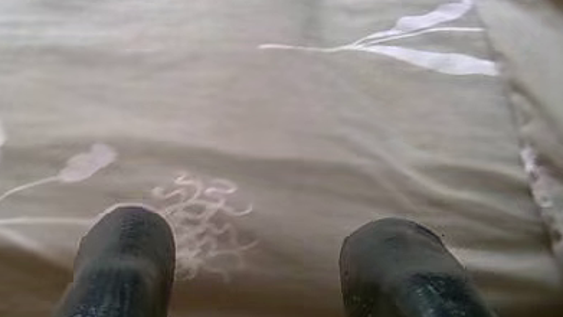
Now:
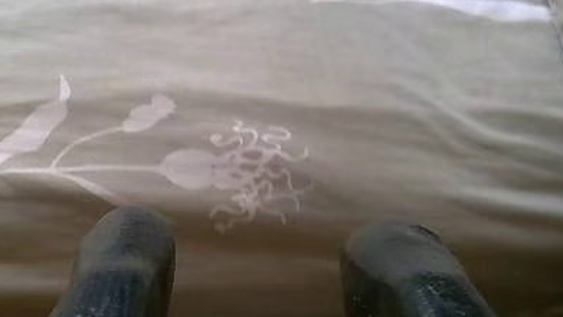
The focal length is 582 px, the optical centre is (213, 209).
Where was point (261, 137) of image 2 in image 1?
[204, 190]
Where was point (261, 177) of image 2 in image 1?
[204, 233]
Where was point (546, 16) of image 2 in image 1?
[493, 71]
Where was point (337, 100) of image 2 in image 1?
[285, 152]
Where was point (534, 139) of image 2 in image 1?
[482, 195]
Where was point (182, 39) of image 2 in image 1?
[125, 84]
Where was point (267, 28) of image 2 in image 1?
[214, 74]
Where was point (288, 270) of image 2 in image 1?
out of view
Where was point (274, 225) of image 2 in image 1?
[217, 284]
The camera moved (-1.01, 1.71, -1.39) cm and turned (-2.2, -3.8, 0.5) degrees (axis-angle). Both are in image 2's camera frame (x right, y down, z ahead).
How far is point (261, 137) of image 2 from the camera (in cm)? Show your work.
In image 1: (204, 190)
Lens distortion: small
With the camera's turn undone = (204, 190) rotated by (2.2, 3.8, -0.5) degrees = (242, 167)
Parallax in y = 167 - 137 = 30 px
Pixels from centre = 167 - 209 = -42 px
Depth = (focal length · move down - pixels from centre · move ahead) / parallax = (582 · 1.71 - (-42) · (-1.39)) / 30 = (995.22 - 58.38) / 30 = 936.84 / 30 = 31.2 cm
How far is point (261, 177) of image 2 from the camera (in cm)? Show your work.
In image 1: (204, 233)
Lens distortion: small
With the camera's turn undone = (204, 233) rotated by (2.2, 3.8, -0.5) degrees = (243, 211)
Parallax in y = 211 - 177 = 34 px
Pixels from centre = 211 - 209 = 2 px
Depth = (focal length · move down - pixels from centre · move ahead) / parallax = (582 · 1.71 - 2 · (-1.39)) / 34 = (995.22 - (-2.78)) / 34 = 998 / 34 = 29.4 cm
